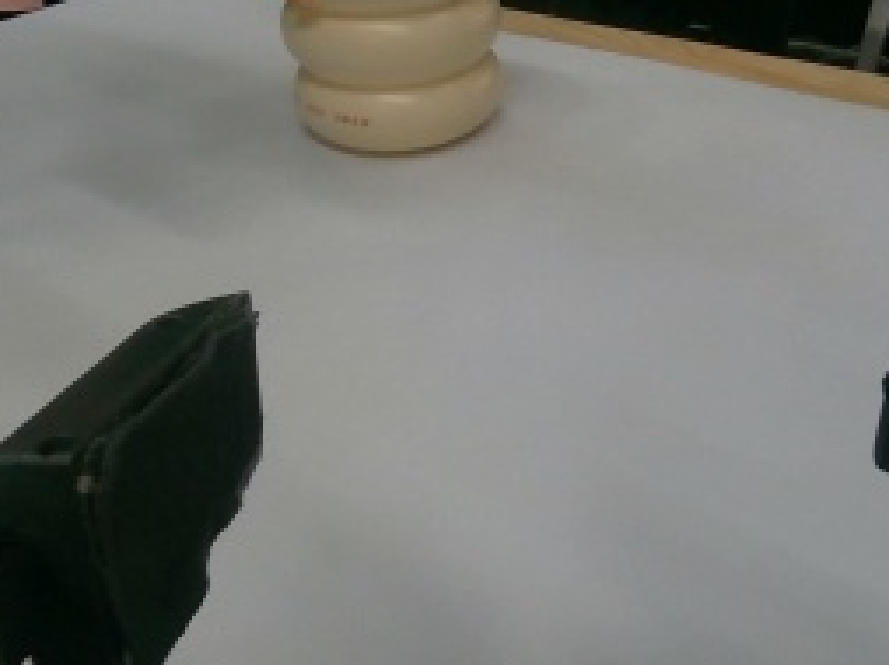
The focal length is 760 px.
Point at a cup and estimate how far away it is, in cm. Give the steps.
Position in the image: (386, 19)
Opposite edges: (283, 24), (500, 18)
Apparent span = √((500 - 283)² + (24 - 18)²) = 217 px
Actual span ≈ 9.7 cm
Distance from the camera = focal length × actual span / apparent span = 760 × 9.7 / 217 = 34.0 cm
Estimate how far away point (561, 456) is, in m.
0.213
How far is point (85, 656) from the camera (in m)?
0.066
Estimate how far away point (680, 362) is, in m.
0.242
